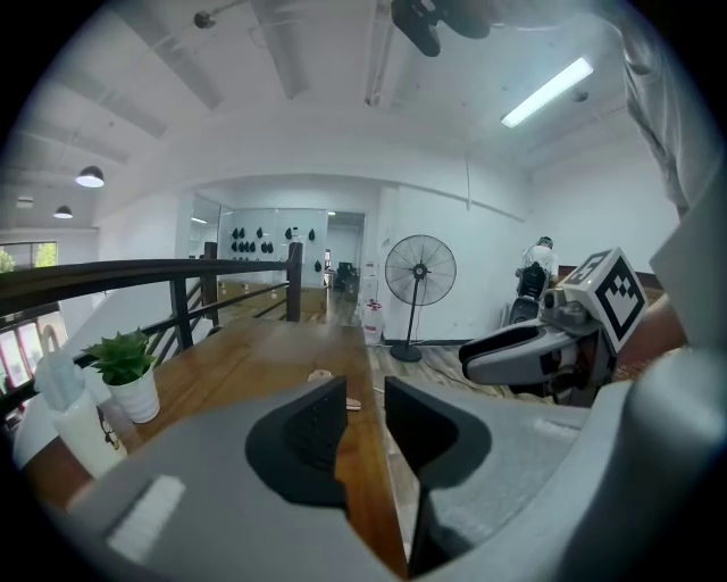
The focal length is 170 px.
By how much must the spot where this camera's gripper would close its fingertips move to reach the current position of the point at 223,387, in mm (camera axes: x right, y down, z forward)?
(-334, 160, 191)

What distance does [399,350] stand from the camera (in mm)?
2087

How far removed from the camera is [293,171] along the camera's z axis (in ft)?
5.821

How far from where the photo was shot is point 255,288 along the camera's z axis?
3309 millimetres

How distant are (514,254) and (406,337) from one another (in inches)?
88.17

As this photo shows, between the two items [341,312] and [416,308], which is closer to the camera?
[416,308]

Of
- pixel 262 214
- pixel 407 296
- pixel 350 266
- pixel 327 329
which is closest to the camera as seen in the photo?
pixel 327 329

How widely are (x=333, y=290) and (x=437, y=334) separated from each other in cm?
378.3

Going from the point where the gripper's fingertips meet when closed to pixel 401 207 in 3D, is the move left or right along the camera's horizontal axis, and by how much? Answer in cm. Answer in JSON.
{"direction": "right", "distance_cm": 45.1}

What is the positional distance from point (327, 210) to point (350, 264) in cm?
192.6

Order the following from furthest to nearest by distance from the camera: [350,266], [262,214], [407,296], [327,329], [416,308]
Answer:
[350,266], [262,214], [416,308], [407,296], [327,329]

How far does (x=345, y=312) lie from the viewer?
3854mm

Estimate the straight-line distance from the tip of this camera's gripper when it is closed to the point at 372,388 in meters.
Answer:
0.333

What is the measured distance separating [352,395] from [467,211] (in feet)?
8.728

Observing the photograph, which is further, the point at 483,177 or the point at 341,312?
the point at 341,312

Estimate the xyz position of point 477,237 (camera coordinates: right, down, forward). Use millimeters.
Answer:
(1620, -830, 2151)

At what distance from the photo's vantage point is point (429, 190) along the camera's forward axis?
197.9cm

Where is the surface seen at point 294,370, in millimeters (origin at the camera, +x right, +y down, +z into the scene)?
(-191, 206, 428)

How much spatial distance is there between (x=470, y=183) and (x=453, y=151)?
530 mm

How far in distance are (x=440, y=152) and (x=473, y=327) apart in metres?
2.607

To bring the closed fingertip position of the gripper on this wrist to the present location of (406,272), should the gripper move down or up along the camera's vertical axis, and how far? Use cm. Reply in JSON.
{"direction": "up", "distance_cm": 30.4}

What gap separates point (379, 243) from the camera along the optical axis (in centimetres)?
309.7

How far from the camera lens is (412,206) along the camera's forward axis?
2007mm

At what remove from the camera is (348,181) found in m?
1.993

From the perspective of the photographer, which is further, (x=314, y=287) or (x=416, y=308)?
(x=314, y=287)

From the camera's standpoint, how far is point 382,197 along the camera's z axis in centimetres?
316.6

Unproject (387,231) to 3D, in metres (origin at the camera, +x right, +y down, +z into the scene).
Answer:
(0.349, -0.962, 2.509)
